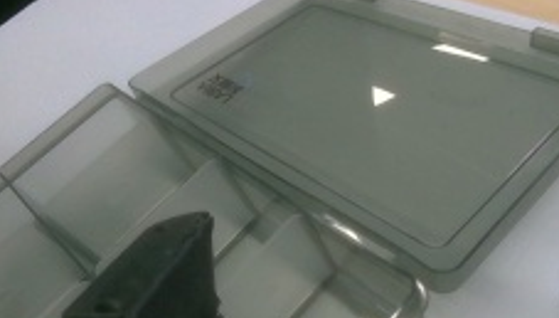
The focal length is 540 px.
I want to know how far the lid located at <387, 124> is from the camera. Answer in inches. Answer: 9.9 inches
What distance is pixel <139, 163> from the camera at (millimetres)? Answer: 249 millimetres
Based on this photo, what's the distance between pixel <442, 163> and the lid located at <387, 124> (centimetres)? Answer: 3.7 centimetres
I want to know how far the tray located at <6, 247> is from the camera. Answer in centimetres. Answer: 22.3 centimetres
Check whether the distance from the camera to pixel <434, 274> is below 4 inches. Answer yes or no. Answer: no
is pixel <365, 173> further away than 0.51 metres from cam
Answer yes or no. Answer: no
